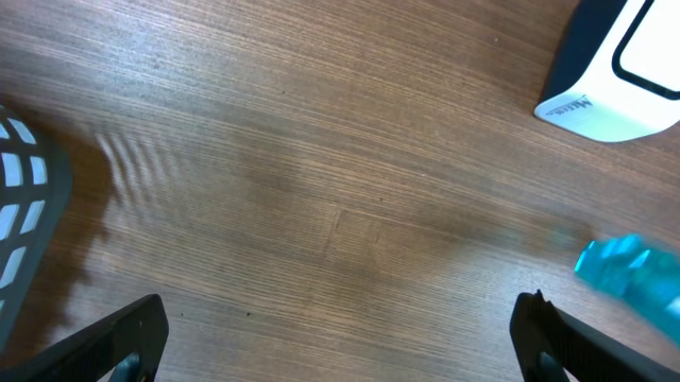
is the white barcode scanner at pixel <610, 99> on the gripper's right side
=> Yes
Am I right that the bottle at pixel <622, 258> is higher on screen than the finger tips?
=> Yes
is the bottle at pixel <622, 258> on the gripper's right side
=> Yes
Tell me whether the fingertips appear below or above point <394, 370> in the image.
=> Above
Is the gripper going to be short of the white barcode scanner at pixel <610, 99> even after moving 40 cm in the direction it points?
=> No
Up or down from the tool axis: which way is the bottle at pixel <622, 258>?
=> Down
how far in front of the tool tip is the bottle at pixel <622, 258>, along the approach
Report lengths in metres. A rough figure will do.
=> 0.15 m
